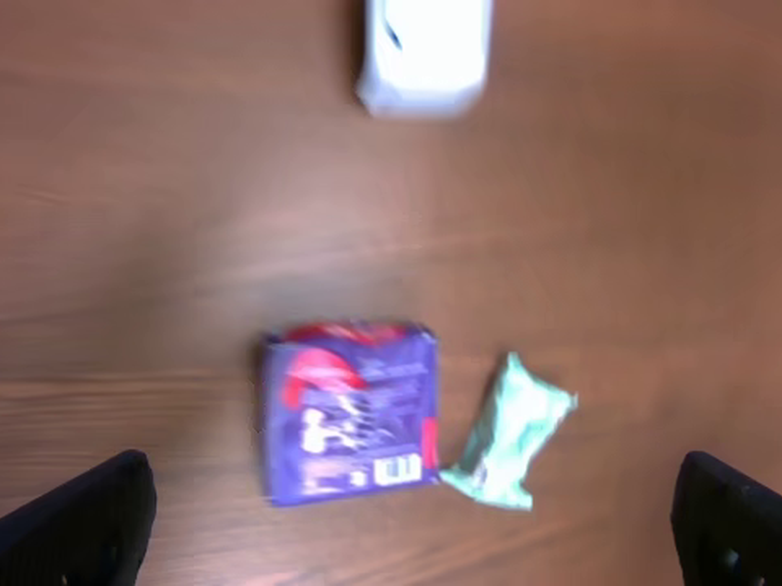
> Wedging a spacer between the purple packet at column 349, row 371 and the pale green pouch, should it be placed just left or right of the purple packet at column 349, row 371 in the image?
right
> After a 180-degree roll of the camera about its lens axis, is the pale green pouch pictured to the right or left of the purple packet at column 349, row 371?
left
